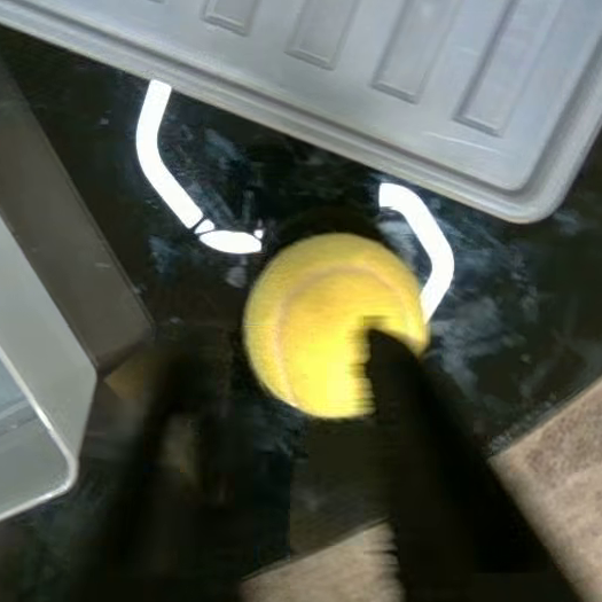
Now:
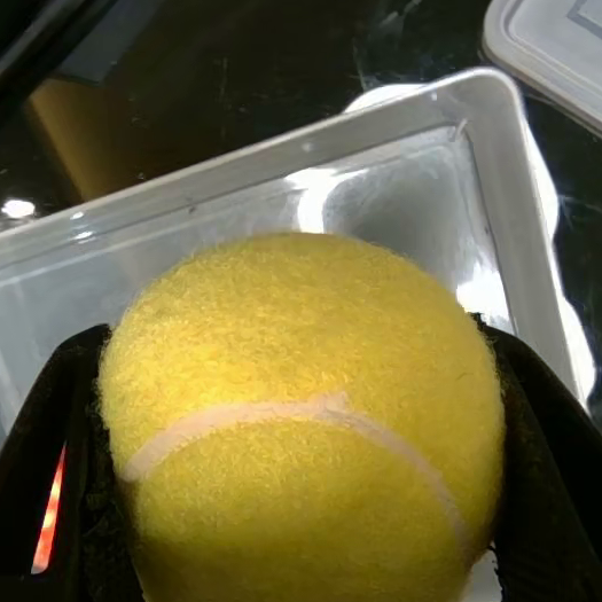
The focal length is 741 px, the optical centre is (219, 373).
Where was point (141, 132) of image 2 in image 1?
out of view
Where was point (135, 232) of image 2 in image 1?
out of view
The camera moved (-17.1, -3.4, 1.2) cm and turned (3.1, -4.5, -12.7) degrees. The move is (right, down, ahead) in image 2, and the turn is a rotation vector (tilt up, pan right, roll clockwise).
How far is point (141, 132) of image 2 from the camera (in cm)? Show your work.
Same point in image 1: out of view, so can't triangulate
Estimated depth ~ 30.9 cm
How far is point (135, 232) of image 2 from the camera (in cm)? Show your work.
Same point in image 1: out of view, so can't triangulate
Estimated depth ~ 32.0 cm
